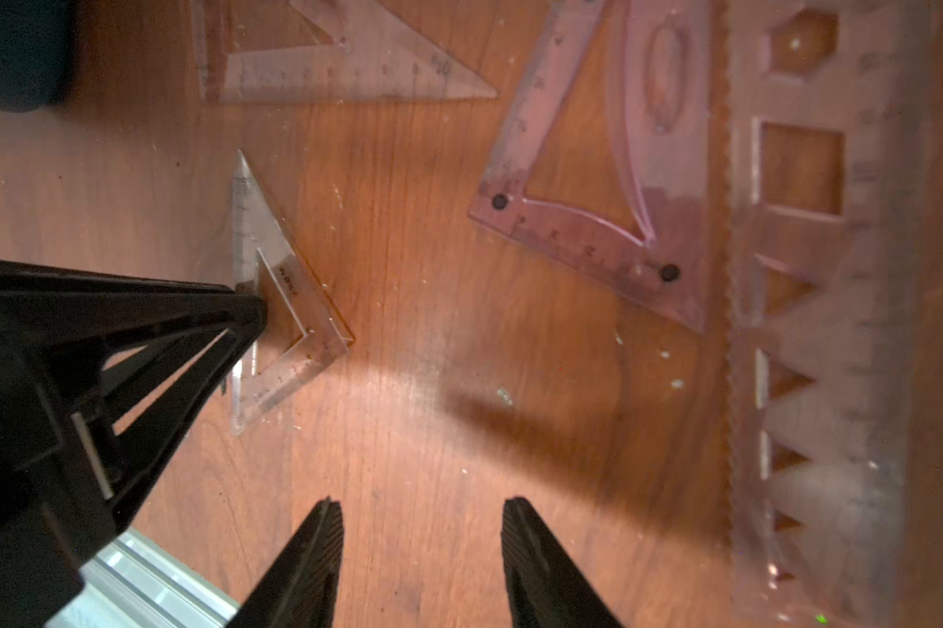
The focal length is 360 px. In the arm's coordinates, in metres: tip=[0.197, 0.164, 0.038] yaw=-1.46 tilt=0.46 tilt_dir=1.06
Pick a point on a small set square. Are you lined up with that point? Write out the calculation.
Small set square: pixel (283, 279)
Going straight down, the gripper lands at: (466, 456)
Gap right in the image ≈ -0.076 m
Gap up in the image ≈ 0.054 m
Image right, in the arm's axes = (cos(yaw), sin(yaw)) = (cos(-1.46), sin(-1.46)) = (0.111, -0.994)
Image up, in the arm's axes = (-sin(yaw), cos(yaw)) = (0.994, 0.111)
Move = gap right · image right + gap up · image up = -0.076 · (0.111, -0.994) + 0.054 · (0.994, 0.111) = (0.045, 0.082) m
Goal = tip + move = (0.197, 0.164) + (0.045, 0.082) = (0.242, 0.246) m
Length of the move = √(0.045² + 0.082²) = 0.094 m
Lined up (within 0.02 m)? 0.094 ≥ 0.02, so no
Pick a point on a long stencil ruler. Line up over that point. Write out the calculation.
Long stencil ruler: pixel (829, 334)
Going straight down, the gripper lands at: (466, 456)
Gap right in the image ≈ 0.086 m
Gap up in the image ≈ 0.050 m
Image right, in the arm's axes = (cos(yaw), sin(yaw)) = (cos(-1.46), sin(-1.46)) = (0.111, -0.994)
Image up, in the arm's axes = (-sin(yaw), cos(yaw)) = (0.994, 0.111)
Move = gap right · image right + gap up · image up = 0.086 · (0.111, -0.994) + 0.050 · (0.994, 0.111) = (0.059, -0.080) m
Goal = tip + move = (0.197, 0.164) + (0.059, -0.080) = (0.256, 0.084) m
Length of the move = √(0.059² + (-0.080)²) = 0.099 m
Lined up before moving (within 0.02 m)? 0.099 ≥ 0.02, so no
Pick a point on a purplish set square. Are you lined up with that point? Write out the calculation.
Purplish set square: pixel (584, 239)
Going straight down, the gripper lands at: (466, 456)
Gap right in the image ≈ 0.032 m
Gap up in the image ≈ 0.069 m
Image right, in the arm's axes = (cos(yaw), sin(yaw)) = (cos(-1.46), sin(-1.46)) = (0.111, -0.994)
Image up, in the arm's axes = (-sin(yaw), cos(yaw)) = (0.994, 0.111)
Move = gap right · image right + gap up · image up = 0.032 · (0.111, -0.994) + 0.069 · (0.994, 0.111) = (0.072, -0.024) m
Goal = tip + move = (0.197, 0.164) + (0.072, -0.024) = (0.269, 0.140) m
Length of the move = √(0.072² + (-0.024)²) = 0.076 m
Lined up (within 0.02 m)? 0.076 ≥ 0.02, so no
